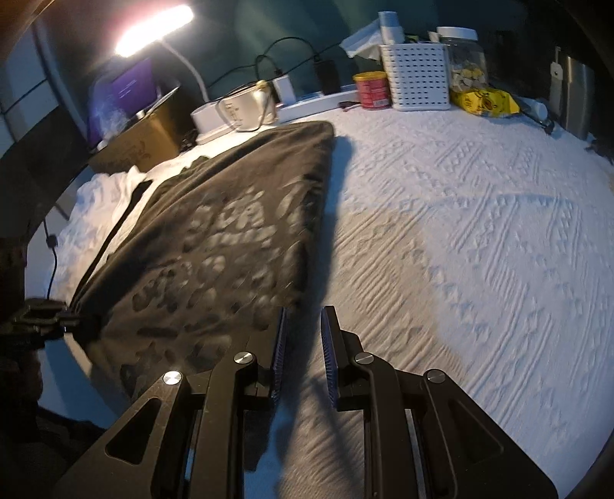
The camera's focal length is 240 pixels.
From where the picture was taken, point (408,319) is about 125 millimetres away.
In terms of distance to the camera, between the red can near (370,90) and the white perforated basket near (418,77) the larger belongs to the red can.
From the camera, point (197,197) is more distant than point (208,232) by 37 millimetres.
